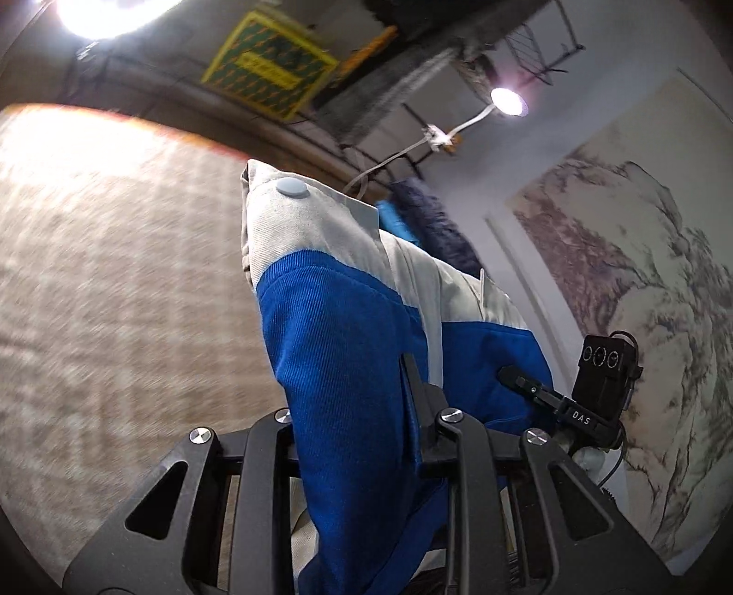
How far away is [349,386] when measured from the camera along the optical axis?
0.079 metres

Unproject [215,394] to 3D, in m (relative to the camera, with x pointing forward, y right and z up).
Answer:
(0.219, -0.135, -0.087)

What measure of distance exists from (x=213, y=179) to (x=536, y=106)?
5.661ft

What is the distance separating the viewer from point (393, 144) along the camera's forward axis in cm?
145.0

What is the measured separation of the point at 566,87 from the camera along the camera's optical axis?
99.5 cm

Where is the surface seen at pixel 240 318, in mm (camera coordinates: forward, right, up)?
(280, -134, -22)

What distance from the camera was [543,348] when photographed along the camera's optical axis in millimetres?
1030

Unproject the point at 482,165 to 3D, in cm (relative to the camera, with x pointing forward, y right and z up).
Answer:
(137.6, 65.1, 73.6)

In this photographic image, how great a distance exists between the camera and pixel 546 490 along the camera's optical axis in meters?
0.045

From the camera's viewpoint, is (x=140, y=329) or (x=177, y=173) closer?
(x=140, y=329)

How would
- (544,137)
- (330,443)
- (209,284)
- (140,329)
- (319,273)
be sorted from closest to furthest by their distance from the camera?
(330,443) < (319,273) < (140,329) < (209,284) < (544,137)

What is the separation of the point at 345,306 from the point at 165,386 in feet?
0.656

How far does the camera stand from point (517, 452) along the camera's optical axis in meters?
0.065

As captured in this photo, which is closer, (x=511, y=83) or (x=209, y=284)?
(x=209, y=284)

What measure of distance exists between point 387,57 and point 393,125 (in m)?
0.780

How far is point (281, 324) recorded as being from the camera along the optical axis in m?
0.086

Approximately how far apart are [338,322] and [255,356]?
219 mm

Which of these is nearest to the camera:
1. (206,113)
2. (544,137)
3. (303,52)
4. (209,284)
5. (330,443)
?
(330,443)

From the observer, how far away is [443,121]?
4.555 ft

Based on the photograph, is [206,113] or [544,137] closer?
[206,113]

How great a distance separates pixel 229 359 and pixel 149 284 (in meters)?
0.110

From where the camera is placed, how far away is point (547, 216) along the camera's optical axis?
1.086 m

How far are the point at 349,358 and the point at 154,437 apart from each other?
7.86 inches
